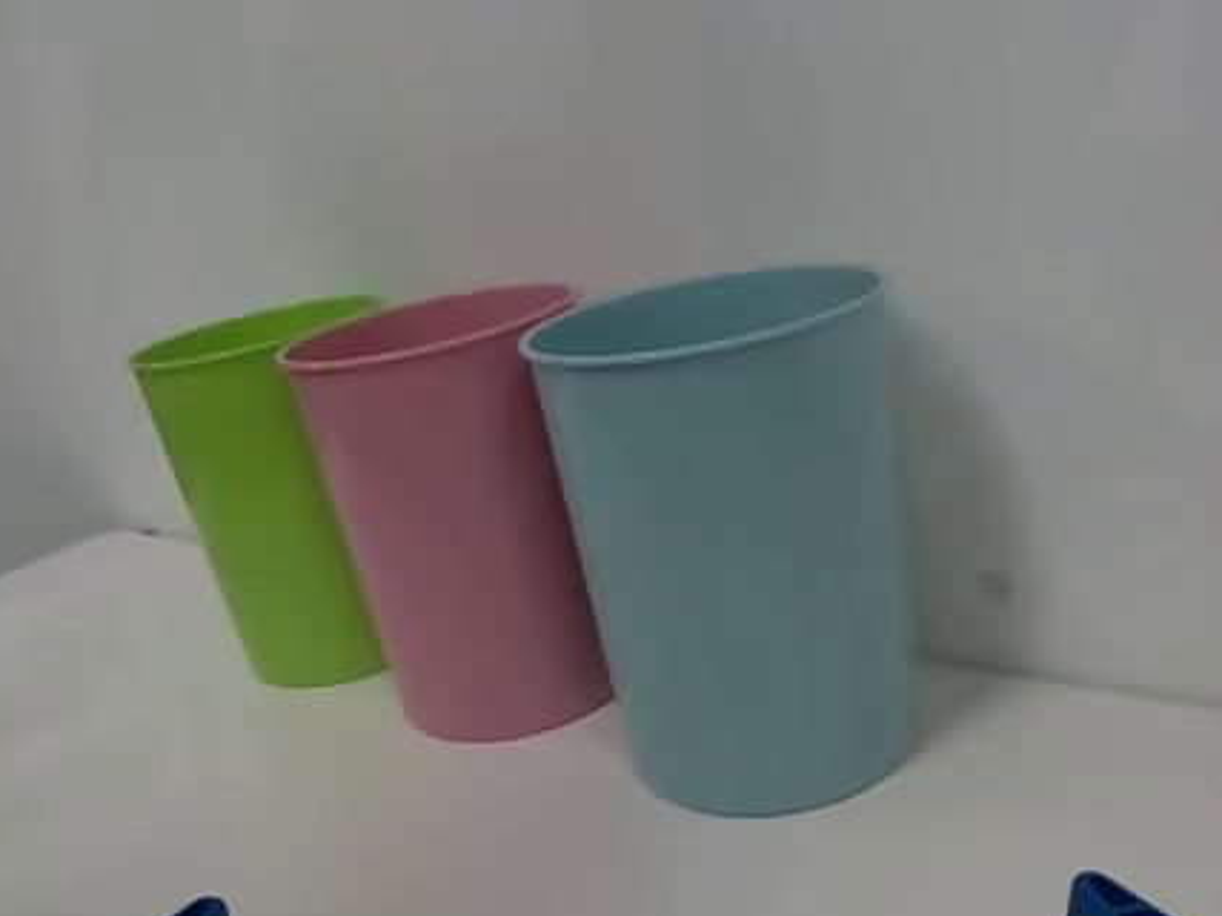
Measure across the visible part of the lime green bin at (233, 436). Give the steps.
True size ≈ 26.5 cm
Edges: (251, 316), (328, 683)
Size in the image = √((328 - 251)² + (683 - 316)²) = 375 px
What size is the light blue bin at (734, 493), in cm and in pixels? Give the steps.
True size ≈ 26.5 cm
Edges: (693, 281), (823, 803)
Size in the image = √((823 - 693)² + (803 - 281)²) = 538 px
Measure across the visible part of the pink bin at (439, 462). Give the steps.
True size ≈ 26.7 cm
Edges: (423, 301), (510, 736)
Size in the image = √((510 - 423)² + (736 - 301)²) = 444 px
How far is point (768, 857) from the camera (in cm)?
49.5
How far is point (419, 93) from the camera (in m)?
0.663
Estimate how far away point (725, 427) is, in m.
0.439
